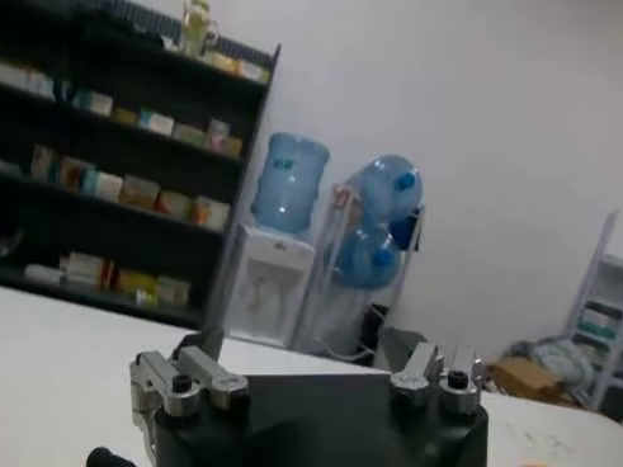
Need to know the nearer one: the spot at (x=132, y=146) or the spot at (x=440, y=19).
the spot at (x=132, y=146)
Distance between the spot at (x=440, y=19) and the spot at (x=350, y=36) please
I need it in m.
0.50 m
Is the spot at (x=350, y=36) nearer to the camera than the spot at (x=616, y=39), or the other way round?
the spot at (x=350, y=36)
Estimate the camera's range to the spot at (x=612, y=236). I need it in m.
2.62 m
